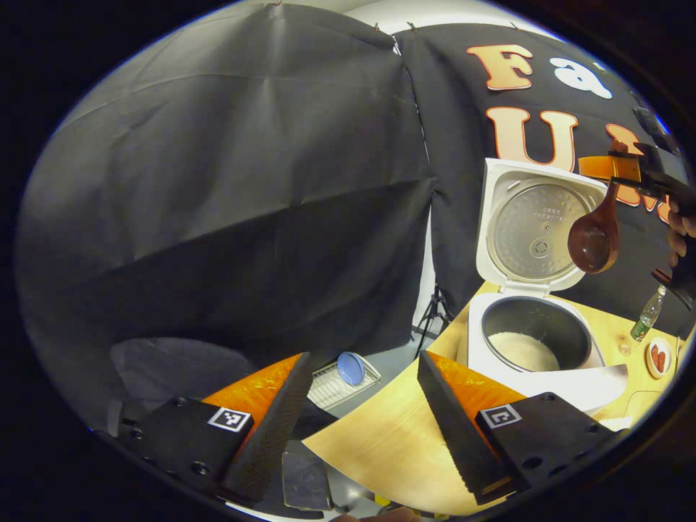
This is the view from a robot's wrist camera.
[request] Quick sanity check: the spot at pixel [364, 263] more than 60 cm out from the camera? Format: JSON
[reply] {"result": true}
[request] Do you think the spot at pixel [359, 177] or the spot at pixel [238, 126] is closer to the camera? Format: JSON
[reply] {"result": "spot at pixel [238, 126]"}
[request] Could you tell me how far apart the spot at pixel [364, 263] and the spot at pixel [486, 291] really are? [cm] A rough figure will do. Format: JSON
[reply] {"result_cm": 43}
